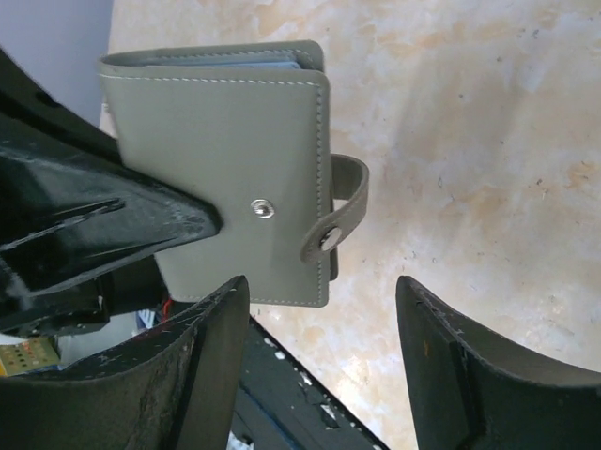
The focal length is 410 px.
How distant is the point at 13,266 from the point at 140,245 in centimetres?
4.6

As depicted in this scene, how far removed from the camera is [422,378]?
105mm

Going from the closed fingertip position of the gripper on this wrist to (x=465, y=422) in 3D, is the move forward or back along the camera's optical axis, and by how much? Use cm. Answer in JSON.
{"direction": "back", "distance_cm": 7.7}

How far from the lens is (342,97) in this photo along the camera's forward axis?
0.282 m

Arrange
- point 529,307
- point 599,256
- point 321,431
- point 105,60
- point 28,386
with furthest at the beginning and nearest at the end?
point 321,431 > point 529,307 > point 599,256 > point 105,60 > point 28,386

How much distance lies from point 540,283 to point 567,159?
0.206 ft

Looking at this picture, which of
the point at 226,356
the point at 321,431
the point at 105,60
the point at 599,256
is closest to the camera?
the point at 226,356

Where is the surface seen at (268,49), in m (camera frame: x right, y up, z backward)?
(-0.010, 0.057, -0.132)

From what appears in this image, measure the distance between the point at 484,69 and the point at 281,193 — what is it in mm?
141

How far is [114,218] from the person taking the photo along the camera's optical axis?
16.1 cm

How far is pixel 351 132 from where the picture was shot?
0.909 ft

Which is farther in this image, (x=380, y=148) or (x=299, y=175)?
(x=380, y=148)

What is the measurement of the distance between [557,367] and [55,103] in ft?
0.615

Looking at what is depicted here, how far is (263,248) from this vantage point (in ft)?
0.542

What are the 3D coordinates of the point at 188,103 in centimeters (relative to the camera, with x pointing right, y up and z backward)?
(-3.7, 4.0, -13.7)

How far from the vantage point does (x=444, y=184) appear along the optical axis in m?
0.230

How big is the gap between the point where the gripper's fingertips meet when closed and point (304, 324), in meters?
0.182

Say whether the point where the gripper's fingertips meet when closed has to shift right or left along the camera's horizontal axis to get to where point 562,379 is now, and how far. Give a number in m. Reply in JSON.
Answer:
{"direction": "right", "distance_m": 0.031}

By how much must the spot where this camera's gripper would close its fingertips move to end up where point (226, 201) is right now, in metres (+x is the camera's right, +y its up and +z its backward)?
(-0.036, 0.031, -0.009)

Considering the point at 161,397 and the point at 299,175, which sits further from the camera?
the point at 299,175

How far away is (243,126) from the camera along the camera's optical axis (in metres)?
0.138

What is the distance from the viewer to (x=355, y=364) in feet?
0.938

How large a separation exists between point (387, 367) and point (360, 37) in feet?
0.725

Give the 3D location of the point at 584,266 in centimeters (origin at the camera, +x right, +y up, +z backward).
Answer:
(13.5, -2.0, -18.1)

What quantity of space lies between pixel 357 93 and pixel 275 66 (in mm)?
153

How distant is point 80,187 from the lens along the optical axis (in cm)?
15.4

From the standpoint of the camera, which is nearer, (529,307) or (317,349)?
(529,307)
